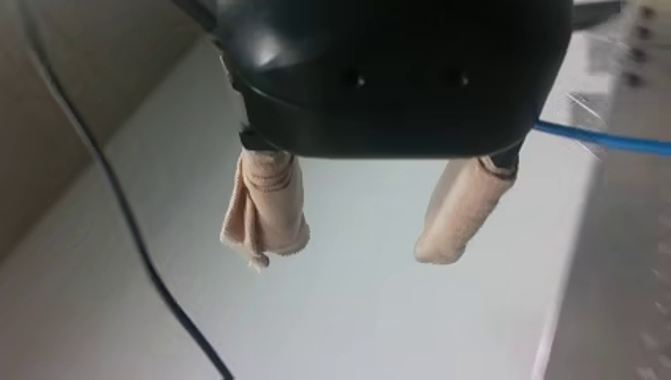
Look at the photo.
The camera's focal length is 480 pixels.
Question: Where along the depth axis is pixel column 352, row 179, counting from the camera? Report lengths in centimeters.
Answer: About 42.8 cm

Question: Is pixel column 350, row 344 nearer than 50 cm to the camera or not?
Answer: Yep

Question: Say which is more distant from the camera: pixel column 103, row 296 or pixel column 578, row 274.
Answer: Pixel column 103, row 296

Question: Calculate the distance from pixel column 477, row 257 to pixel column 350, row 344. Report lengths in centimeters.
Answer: About 10.5 cm

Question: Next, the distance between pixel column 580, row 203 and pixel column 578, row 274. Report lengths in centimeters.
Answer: About 5.6 cm

